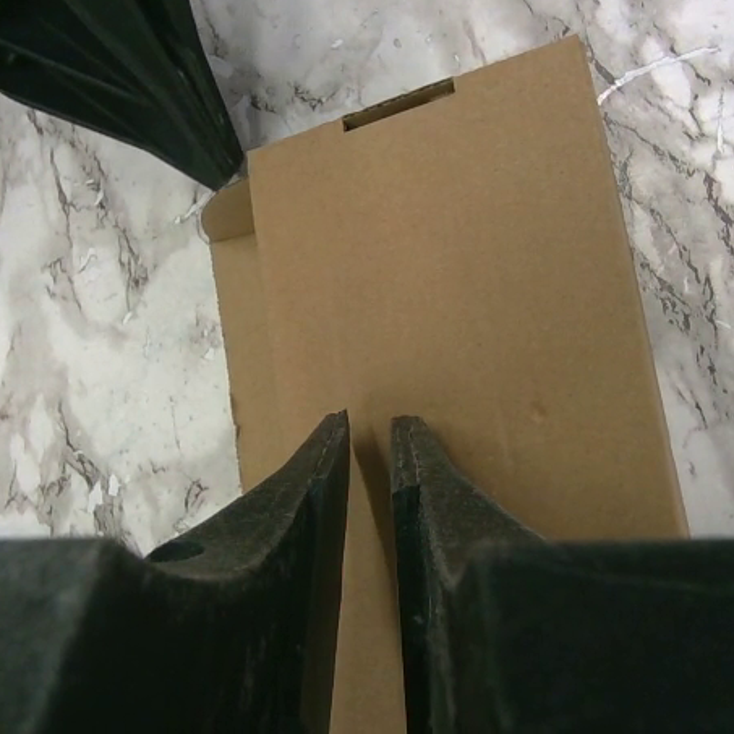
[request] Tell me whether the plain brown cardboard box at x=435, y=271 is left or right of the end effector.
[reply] right
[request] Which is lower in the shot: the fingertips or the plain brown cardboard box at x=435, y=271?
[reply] the fingertips
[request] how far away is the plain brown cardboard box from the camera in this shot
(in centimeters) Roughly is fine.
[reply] 15
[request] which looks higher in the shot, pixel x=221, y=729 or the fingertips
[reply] the fingertips
